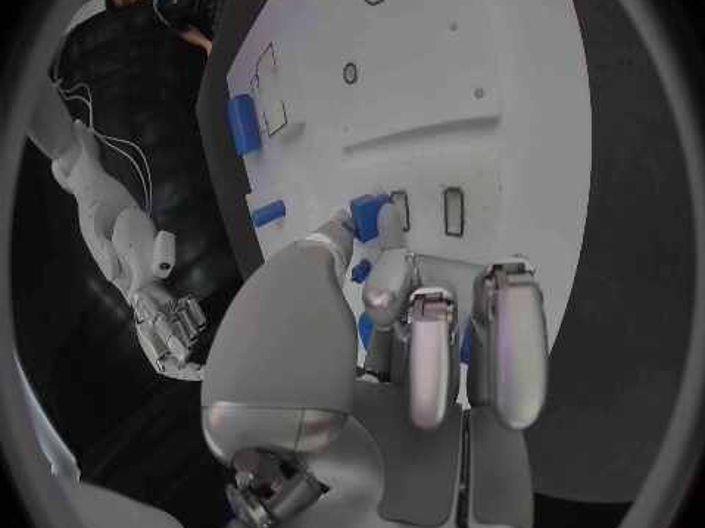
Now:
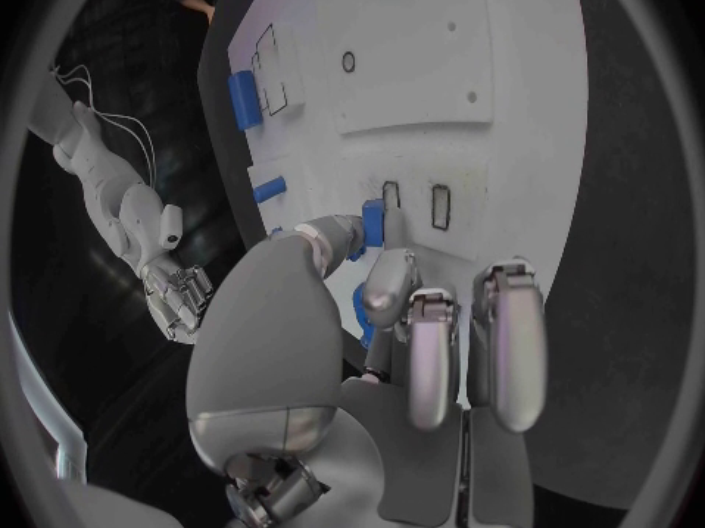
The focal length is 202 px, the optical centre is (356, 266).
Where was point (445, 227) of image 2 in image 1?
[459, 233]
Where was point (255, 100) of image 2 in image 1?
[254, 124]
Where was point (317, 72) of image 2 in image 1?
[317, 88]
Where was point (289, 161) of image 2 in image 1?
[288, 183]
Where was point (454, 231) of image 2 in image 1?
[469, 237]
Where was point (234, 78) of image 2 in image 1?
[233, 102]
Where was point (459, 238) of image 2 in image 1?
[475, 244]
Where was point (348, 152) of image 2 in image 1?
[351, 167]
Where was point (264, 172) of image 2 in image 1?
[262, 197]
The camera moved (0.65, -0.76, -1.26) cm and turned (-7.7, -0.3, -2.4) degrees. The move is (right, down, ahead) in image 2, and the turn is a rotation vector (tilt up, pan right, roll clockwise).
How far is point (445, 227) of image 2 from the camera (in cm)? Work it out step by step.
In image 1: (459, 233)
Lens distortion: too large to triangulate
Depth by eye ≈ 11.9 cm
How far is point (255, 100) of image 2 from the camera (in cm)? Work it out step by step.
In image 1: (254, 124)
Lens distortion: too large to triangulate
Depth by eye ≈ 18.8 cm
